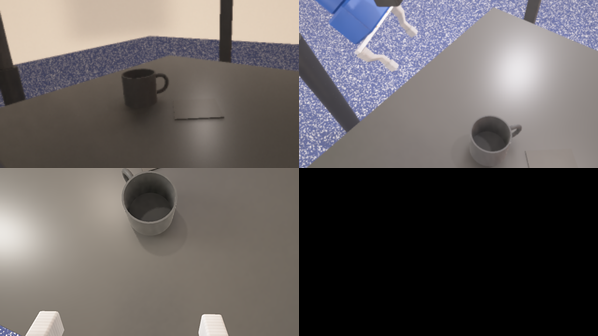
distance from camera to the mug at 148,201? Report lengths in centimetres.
40.5 cm
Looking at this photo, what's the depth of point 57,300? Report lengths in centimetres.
38.2 cm
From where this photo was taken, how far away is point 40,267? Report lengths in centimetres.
39.3 cm
